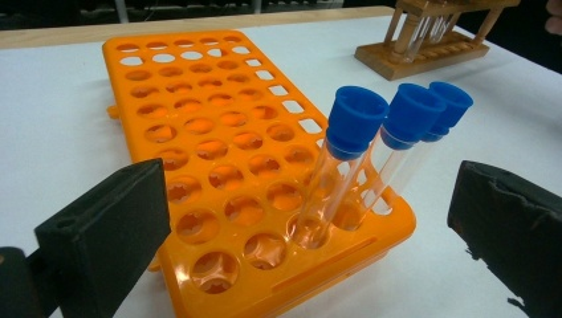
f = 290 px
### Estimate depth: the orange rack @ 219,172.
0.156 m.

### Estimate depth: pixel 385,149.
0.107 m.

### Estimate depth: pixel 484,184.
0.073 m.

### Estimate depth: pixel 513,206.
0.065 m.

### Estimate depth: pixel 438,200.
0.227 m.

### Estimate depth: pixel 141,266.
0.074 m.

